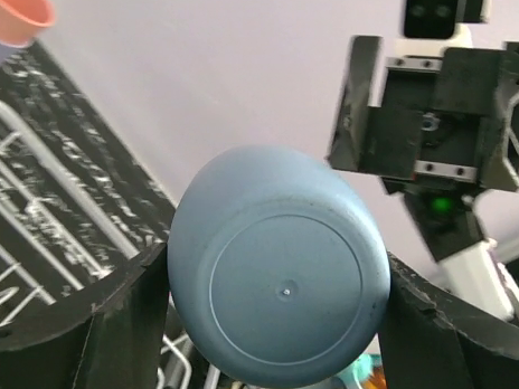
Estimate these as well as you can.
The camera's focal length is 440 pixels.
Quick one: is the light blue cup located at x=280, y=271 under 69 millimetres wide?
A) No B) Yes
Answer: B)
